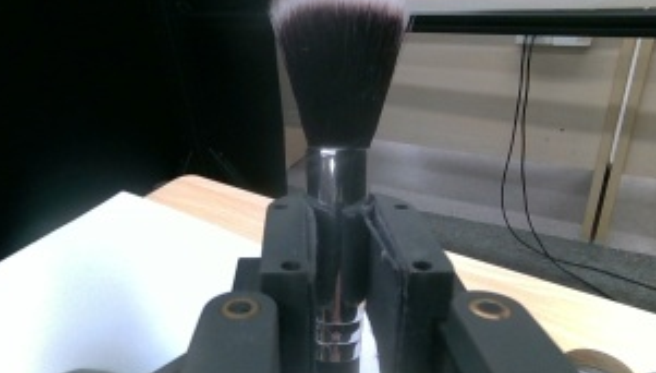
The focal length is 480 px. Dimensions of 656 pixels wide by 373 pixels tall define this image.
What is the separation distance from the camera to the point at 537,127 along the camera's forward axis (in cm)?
136.5

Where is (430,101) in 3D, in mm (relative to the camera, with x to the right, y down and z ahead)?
(311, -260, 1487)

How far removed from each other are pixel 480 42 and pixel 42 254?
3.943ft

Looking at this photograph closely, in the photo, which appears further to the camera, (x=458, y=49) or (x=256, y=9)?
(x=458, y=49)

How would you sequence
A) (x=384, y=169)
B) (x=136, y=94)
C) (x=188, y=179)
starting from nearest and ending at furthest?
(x=188, y=179), (x=136, y=94), (x=384, y=169)

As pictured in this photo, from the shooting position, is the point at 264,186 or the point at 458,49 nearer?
the point at 458,49

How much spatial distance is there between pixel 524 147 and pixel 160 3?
1079mm

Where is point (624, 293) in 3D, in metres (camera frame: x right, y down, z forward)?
(0.812, 0.295, 1.342)

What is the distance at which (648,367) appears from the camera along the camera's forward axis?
1.122 feet

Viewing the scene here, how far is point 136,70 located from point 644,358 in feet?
3.907

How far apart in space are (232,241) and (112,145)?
0.769 m

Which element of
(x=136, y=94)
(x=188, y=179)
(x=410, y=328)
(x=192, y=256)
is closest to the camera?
(x=410, y=328)

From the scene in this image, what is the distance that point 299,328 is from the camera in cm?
7.4

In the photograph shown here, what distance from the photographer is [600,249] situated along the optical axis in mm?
1490

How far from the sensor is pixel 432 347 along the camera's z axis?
2.93 inches

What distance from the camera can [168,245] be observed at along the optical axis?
488 mm

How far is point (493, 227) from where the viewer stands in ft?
5.375

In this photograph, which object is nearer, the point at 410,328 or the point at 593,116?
the point at 410,328

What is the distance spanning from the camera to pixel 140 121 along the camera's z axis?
1205mm

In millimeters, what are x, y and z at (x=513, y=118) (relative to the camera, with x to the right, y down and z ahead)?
(520, -190, 1382)

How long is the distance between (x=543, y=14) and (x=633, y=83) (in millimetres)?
479

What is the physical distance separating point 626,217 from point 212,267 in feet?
4.732

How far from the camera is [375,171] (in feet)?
6.329
